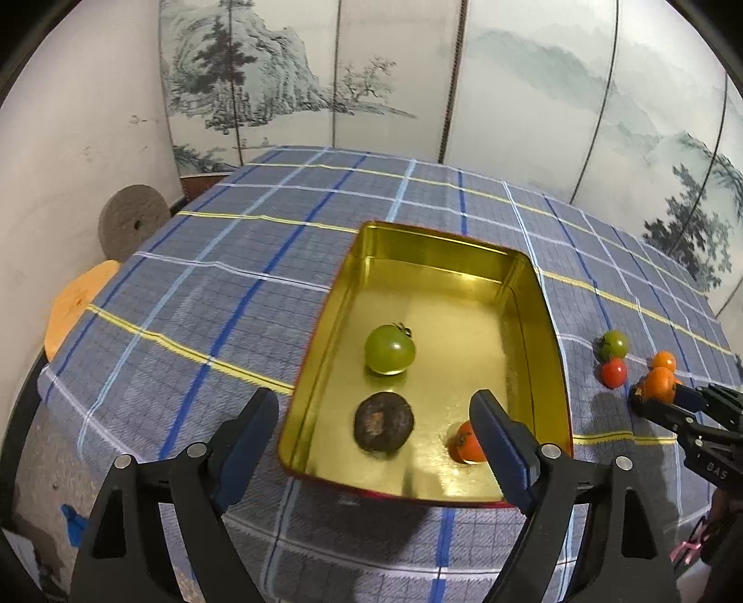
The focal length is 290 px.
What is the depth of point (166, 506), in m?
0.126
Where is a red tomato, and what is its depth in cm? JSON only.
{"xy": [468, 442], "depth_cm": 16.1}
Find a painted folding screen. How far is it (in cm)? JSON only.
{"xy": [418, 93], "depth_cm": 71.1}
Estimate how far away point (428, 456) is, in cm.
17.6
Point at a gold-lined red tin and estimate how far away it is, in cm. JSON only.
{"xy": [553, 334], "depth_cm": 19.1}
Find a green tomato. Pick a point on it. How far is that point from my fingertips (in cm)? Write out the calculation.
Where the fingertips would meet: pixel (371, 388), depth ~ 13.1 cm
Green tomato: pixel (389, 349), depth ~ 19.8 cm
Forward = object depth - fingertip depth = 19.8 - 13.1 = 6.7 cm
Right of the fingertips ~ 1.2 cm
Down from the fingertips ~ -1.0 cm
Straight-line distance = sqrt(forward**2 + right**2 + down**2) = sqrt(6.7**2 + 1.2**2 + (-1.0)**2) = 6.9 cm
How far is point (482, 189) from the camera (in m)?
0.487
